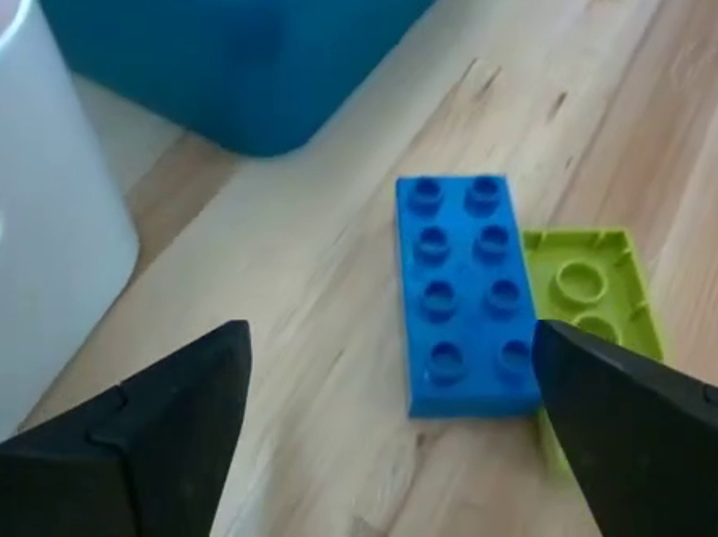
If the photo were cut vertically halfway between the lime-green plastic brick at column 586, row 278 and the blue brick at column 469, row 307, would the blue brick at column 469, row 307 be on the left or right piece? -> Left
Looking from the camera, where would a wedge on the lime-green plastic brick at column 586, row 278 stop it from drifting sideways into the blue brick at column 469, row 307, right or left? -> Left
